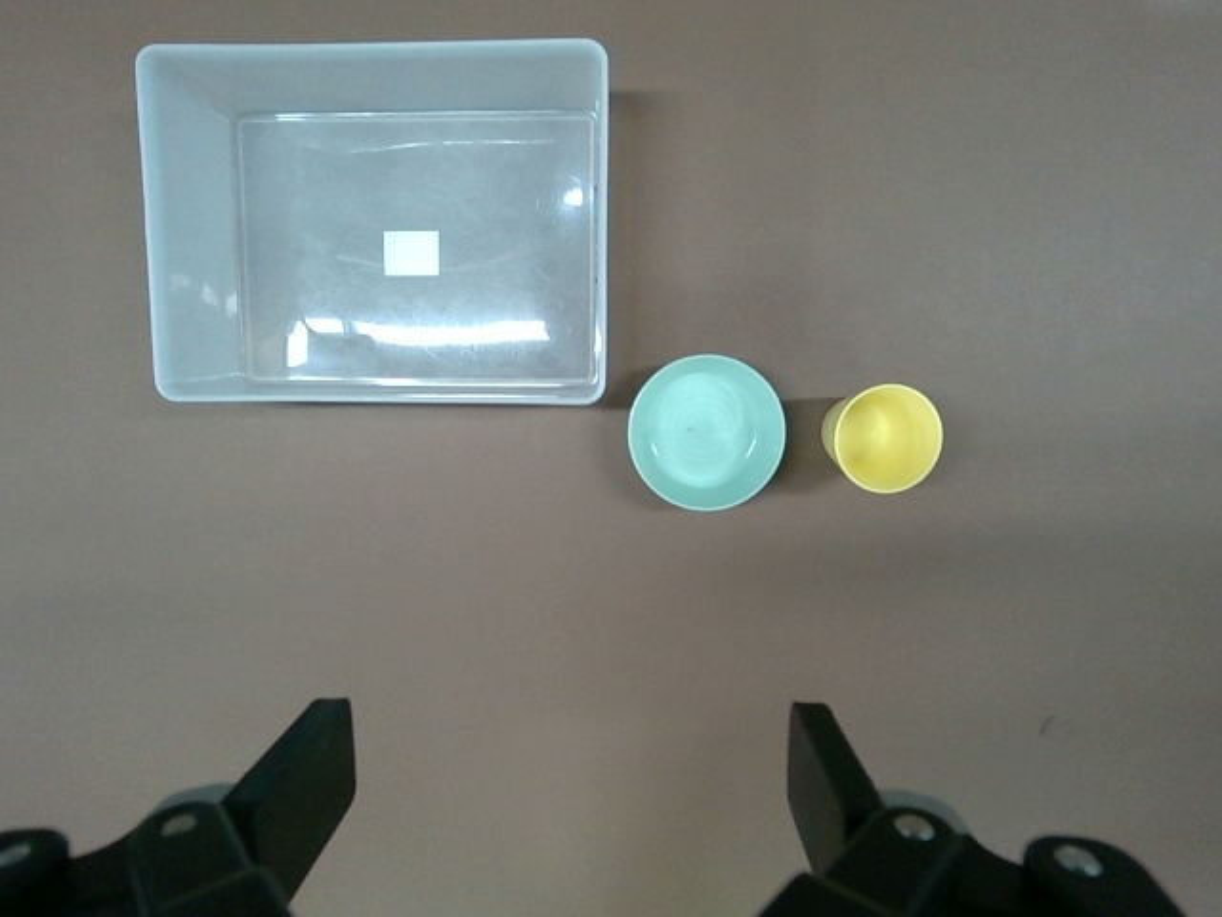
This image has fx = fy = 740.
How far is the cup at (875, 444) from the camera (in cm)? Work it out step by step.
Actual size ≈ 8.4 cm
Edges: (846, 474), (925, 396)
Size in the image = √((925 - 846)² + (474 - 396)²) = 111 px
Distance from the camera = focal length × actual size / size in the image = 740 × 8.4 / 111 = 56.0 cm
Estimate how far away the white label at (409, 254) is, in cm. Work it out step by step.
Actual size ≈ 4.4 cm
Edges: (384, 254), (438, 254)
Size in the image = 438 - 384 = 54 px
Distance from the camera = focal length × actual size / size in the image = 740 × 4.4 / 54 = 60.3 cm
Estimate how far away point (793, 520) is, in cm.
61.9
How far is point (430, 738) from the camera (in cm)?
65.0
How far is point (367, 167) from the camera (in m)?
0.59
